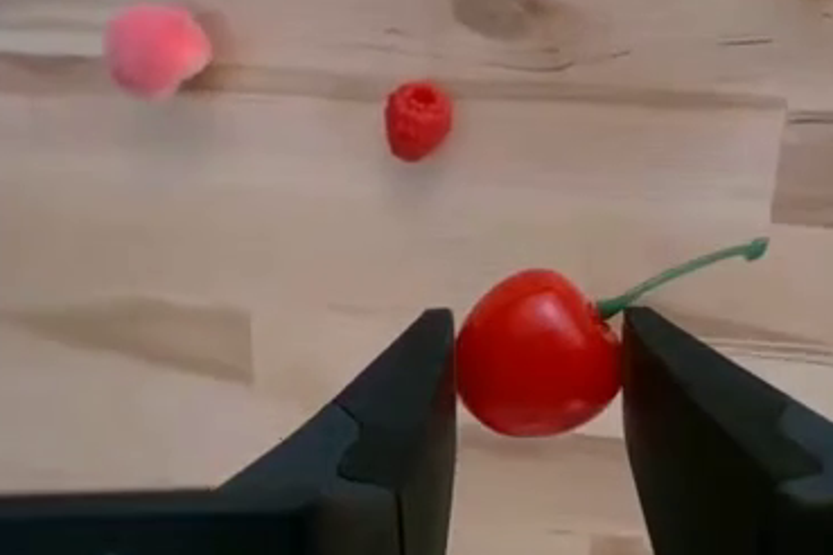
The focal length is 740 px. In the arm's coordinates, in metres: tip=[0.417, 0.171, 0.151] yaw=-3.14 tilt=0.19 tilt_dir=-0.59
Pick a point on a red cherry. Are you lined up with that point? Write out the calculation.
Red cherry: at (536, 353)
Going straight down, the gripper lands at: (548, 341)
Gap right in the picture: about -0.001 m
Gap up in the picture: about 0.006 m
Picture right, in the arm's axes = (cos(yaw), sin(yaw)) = (cos(-3.14), sin(-3.14)) = (-1.000, -0.002)
Picture up, in the arm's axes = (-sin(yaw), cos(yaw)) = (0.002, -1.000)
Move = gap right * picture right + gap up * picture up = -0.001 * (-1.000, -0.002) + 0.006 * (0.002, -1.000) = (0.001, -0.006) m
New position = tip + move = (0.417, 0.171) + (0.001, -0.006) = (0.418, 0.165) m
Length of the move = sqrt(0.001^2 + (-0.006)^2) = 0.006 m
Lined up (within 0.02 m)? 0.006 < 0.02, so yes
